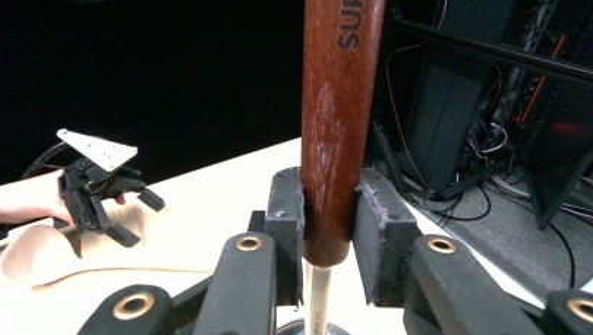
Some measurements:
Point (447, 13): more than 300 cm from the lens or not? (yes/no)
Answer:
No
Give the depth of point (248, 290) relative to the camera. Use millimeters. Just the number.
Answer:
55
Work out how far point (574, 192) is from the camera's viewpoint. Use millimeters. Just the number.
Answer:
1573
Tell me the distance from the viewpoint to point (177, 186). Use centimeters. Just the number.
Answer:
58.6
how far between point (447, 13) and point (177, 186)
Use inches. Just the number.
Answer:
45.1
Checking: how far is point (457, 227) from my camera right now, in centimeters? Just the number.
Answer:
141.0
